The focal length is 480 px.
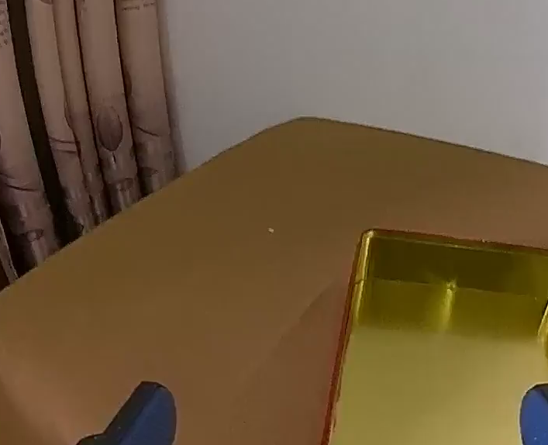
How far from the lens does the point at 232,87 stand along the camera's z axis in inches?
35.23

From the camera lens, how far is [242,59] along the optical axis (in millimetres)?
849

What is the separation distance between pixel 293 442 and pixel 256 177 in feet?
1.234

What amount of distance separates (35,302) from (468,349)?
0.373 metres

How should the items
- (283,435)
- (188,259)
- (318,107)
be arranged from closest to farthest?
(283,435), (188,259), (318,107)

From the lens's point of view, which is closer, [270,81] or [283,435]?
[283,435]

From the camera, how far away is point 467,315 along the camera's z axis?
347mm

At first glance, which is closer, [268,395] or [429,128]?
[268,395]

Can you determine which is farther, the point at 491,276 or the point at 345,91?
the point at 345,91

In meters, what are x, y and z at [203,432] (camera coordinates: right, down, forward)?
(-0.048, 0.130, 0.279)

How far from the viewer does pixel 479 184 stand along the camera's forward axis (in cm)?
55.6

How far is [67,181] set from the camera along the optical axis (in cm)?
80.9

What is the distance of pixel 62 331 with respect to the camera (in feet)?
1.197

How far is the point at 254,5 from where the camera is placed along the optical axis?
0.784 meters

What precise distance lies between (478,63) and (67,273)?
1.895ft

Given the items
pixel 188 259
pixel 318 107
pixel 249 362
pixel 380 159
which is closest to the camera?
pixel 249 362

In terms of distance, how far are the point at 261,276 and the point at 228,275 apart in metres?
0.030

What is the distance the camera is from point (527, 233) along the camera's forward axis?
453 millimetres

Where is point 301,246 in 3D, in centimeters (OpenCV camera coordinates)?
(2.6, 2.3, 45.5)

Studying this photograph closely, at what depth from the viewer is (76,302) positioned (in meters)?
0.396

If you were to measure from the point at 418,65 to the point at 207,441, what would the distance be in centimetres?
58.8

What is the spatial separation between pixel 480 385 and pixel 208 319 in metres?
0.210

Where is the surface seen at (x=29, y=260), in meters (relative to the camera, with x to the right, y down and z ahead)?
(-0.446, 0.062, 0.784)
